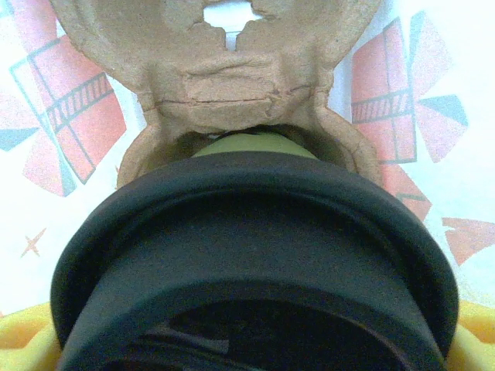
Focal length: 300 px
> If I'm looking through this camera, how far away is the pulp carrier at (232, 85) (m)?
About 0.128 meters
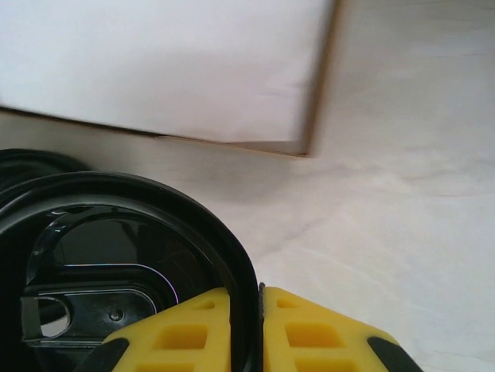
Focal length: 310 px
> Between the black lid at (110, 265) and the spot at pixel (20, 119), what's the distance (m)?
About 0.136 meters
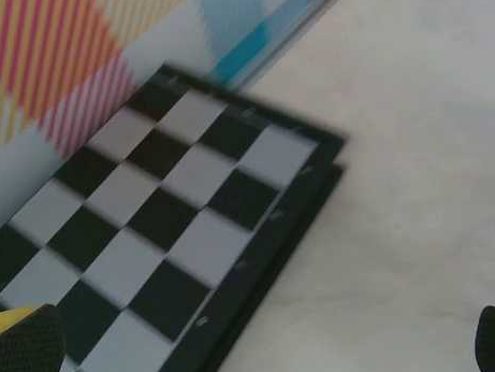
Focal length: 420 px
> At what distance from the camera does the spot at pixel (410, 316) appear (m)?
About 0.268 meters
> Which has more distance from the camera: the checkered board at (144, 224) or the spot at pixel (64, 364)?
The checkered board at (144, 224)
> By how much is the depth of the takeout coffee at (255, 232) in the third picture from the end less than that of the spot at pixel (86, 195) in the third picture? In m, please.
0.249 meters
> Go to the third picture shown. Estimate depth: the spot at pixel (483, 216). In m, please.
About 0.294 meters
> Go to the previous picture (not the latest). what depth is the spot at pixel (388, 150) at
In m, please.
About 0.175 meters
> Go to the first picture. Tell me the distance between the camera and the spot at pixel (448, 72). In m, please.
About 0.137 meters
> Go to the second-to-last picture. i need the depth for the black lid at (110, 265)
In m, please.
About 0.102 meters
